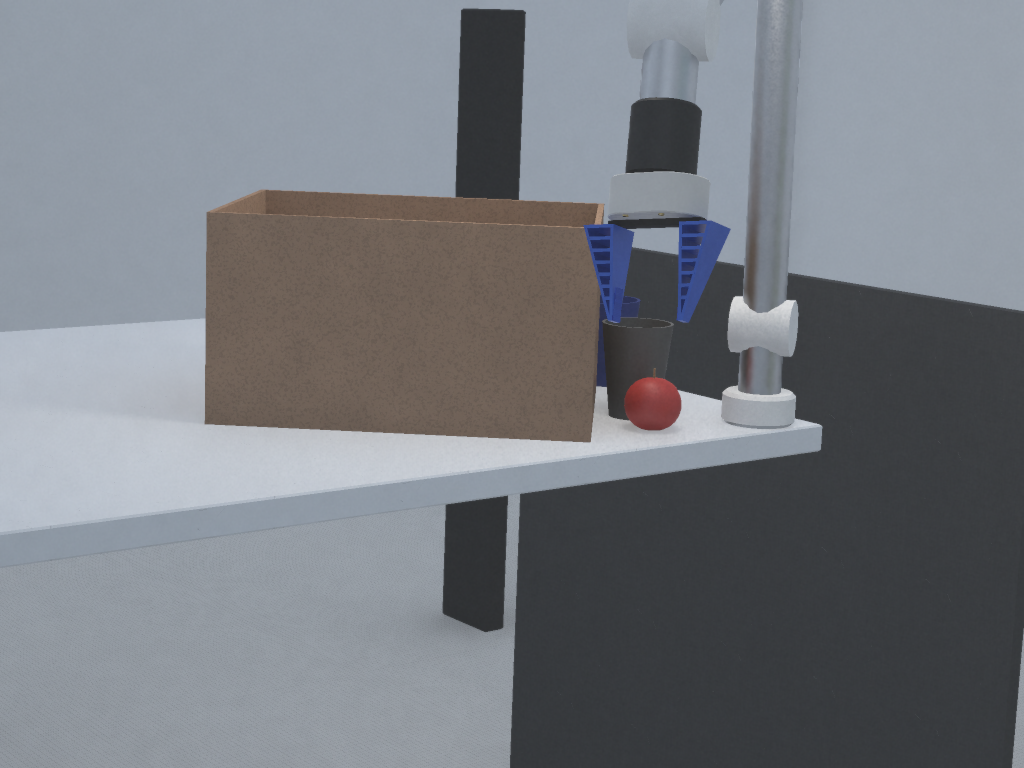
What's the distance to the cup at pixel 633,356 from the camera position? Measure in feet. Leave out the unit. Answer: 7.0
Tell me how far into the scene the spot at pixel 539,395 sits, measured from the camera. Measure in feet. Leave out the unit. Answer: 6.6
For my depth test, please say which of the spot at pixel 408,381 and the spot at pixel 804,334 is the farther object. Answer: spot at pixel 804,334
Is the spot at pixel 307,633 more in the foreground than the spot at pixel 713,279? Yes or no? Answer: no
